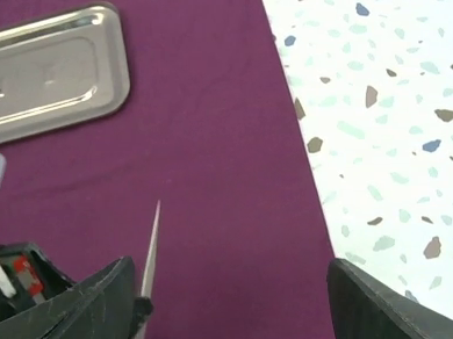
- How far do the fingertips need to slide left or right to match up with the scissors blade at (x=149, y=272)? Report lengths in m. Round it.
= left by 0.07
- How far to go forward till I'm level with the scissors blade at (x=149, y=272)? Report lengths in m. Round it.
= 0.14
